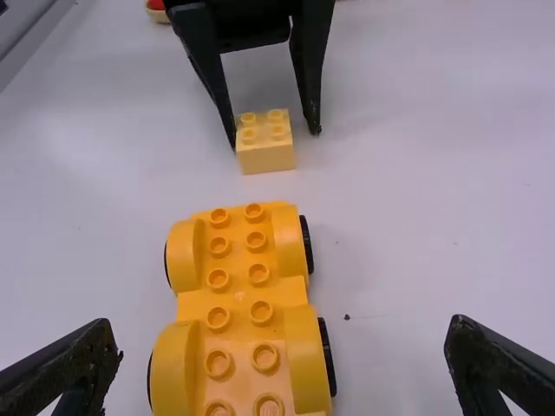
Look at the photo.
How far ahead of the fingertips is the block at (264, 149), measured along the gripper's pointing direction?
Around 11.5 centimetres forward.
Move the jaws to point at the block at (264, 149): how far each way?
Move 0.9 centimetres to the left and 2.2 centimetres up to align with the block at (264, 149).
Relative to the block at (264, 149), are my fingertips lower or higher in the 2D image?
In the 2D image, the fingertips appear lower than the block at (264, 149).
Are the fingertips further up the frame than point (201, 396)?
Yes.
